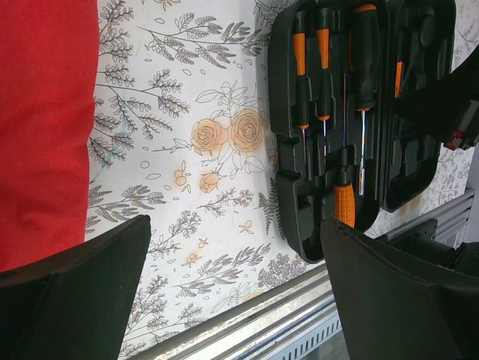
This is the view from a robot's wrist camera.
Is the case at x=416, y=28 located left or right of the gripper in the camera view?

right

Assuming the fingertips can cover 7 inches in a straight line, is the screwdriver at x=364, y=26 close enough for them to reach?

no

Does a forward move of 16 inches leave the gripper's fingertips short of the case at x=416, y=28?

no

